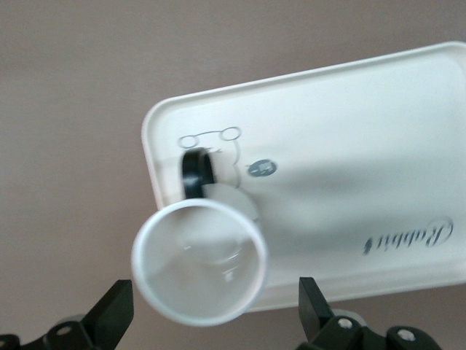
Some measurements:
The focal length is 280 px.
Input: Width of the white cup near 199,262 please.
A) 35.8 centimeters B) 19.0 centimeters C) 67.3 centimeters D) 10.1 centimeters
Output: D
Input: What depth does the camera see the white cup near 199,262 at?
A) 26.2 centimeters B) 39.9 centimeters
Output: A
